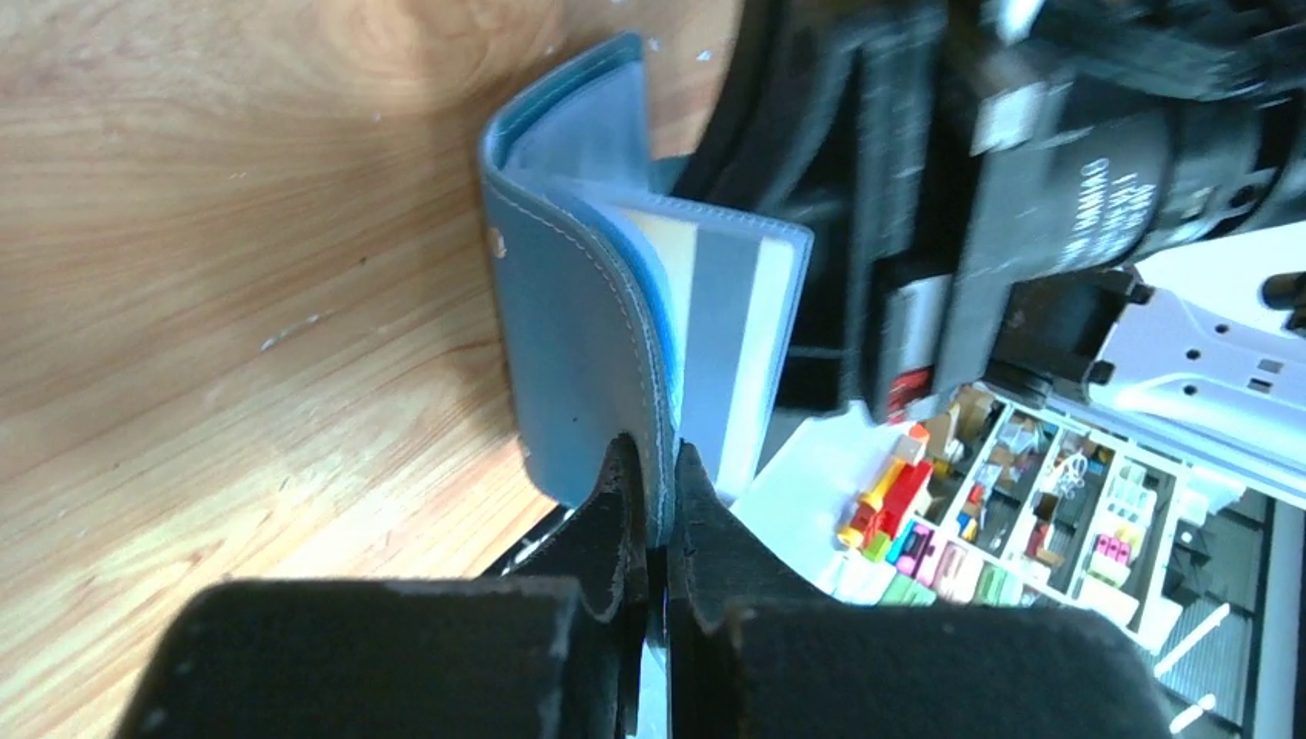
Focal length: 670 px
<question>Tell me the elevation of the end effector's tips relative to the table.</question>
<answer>roughly 63 mm</answer>
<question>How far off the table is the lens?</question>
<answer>roughly 125 mm</answer>
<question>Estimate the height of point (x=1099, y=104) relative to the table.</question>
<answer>roughly 113 mm</answer>
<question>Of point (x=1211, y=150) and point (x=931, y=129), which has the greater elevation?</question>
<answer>point (x=1211, y=150)</answer>
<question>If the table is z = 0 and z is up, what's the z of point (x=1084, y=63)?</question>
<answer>roughly 108 mm</answer>
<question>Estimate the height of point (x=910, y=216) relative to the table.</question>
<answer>roughly 93 mm</answer>
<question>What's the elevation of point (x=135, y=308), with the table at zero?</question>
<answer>roughly 0 mm</answer>
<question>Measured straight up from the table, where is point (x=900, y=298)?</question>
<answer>roughly 96 mm</answer>
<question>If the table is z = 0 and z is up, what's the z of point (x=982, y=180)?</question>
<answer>roughly 104 mm</answer>
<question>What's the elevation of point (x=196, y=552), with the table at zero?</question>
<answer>roughly 0 mm</answer>
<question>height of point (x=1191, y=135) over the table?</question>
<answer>roughly 128 mm</answer>
